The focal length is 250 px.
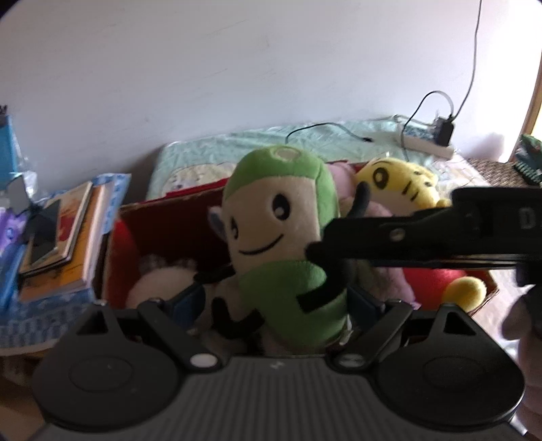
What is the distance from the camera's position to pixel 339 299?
119mm

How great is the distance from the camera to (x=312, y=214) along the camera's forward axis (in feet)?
0.42

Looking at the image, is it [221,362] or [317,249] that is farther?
[317,249]

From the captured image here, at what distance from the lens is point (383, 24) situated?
0.44m

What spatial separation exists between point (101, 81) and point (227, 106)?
1.028ft

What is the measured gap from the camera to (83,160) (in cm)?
48.7

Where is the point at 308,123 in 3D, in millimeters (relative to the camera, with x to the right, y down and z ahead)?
(75, -264, 611)

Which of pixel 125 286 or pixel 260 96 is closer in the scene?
pixel 125 286

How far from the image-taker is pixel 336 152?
512 mm

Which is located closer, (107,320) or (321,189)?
(107,320)

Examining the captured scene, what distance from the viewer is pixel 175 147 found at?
531 millimetres

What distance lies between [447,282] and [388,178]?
97 millimetres

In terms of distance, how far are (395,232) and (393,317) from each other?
31 mm

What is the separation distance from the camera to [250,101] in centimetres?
53.4

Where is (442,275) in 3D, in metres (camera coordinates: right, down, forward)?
(0.124, 0.037, 0.161)

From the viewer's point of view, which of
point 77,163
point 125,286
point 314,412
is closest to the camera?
point 314,412

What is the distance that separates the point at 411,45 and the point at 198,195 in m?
0.69

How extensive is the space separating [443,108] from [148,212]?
90.4 centimetres

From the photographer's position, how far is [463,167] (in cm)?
50.5

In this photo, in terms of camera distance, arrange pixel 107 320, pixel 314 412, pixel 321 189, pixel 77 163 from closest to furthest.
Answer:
1. pixel 314 412
2. pixel 107 320
3. pixel 321 189
4. pixel 77 163

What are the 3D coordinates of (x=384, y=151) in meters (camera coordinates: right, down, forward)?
(0.241, -0.170, 0.526)

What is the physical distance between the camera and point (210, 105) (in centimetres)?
51.6

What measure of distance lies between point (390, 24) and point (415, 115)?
12.08 inches
